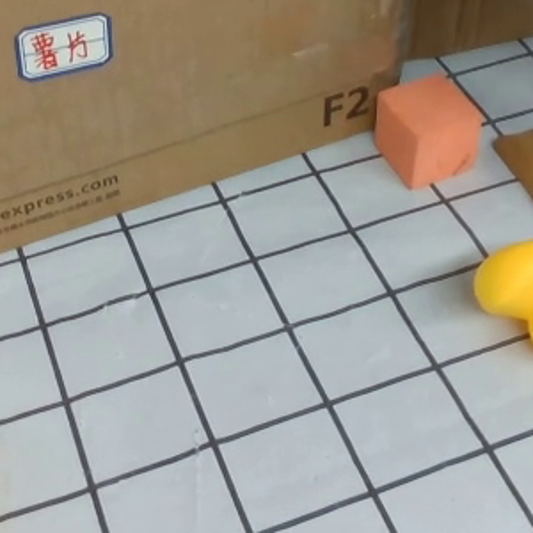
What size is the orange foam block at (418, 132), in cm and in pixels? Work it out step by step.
Physical size ≈ 5.0 cm
Edge pixels: (379, 148), (477, 110)
Apparent size = sqrt((477 - 379)^2 + (148 - 110)^2) = 105 px
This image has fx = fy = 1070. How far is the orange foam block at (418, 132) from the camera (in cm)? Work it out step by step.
Distance from the camera = focal length * physical size / apparent size = 1070 * 5.0 / 105 = 51.0 cm
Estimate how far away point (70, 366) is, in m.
0.443
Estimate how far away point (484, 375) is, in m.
0.438
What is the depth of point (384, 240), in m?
0.493
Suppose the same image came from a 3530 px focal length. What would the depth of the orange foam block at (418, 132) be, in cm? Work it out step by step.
Distance from the camera = focal length * physical size / apparent size = 3530 * 5.0 / 105 = 168.1 cm
